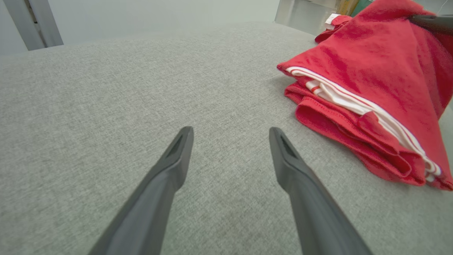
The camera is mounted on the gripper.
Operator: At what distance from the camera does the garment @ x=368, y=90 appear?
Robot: 7.3 in
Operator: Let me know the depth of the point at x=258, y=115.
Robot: 7.3 in
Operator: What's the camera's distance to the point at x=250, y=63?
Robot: 10.7 in
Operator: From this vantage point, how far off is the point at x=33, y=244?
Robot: 3.3 in
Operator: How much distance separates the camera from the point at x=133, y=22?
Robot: 21.8 in
